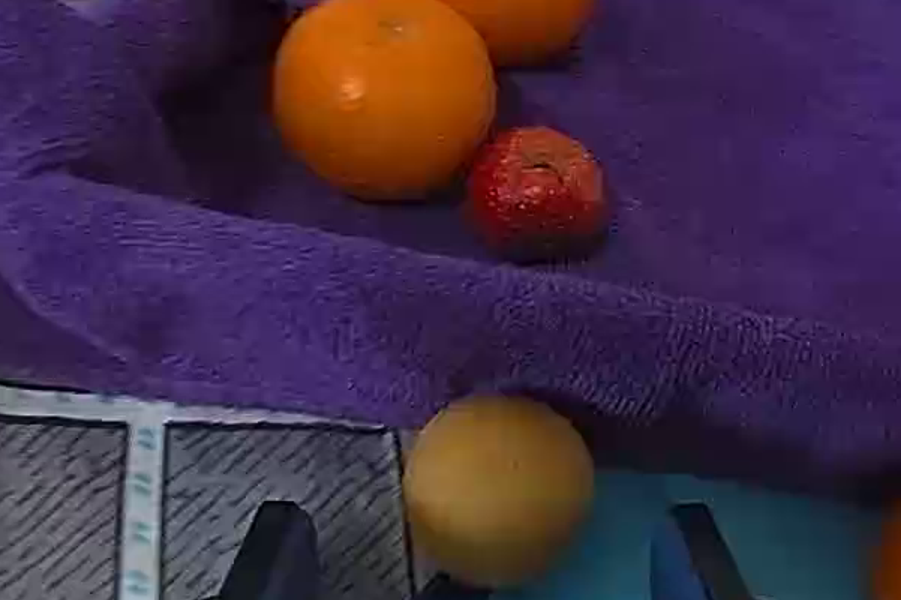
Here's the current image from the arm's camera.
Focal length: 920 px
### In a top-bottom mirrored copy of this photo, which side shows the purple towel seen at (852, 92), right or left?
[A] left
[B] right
[B] right

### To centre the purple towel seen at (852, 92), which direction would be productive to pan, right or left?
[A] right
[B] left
[A] right

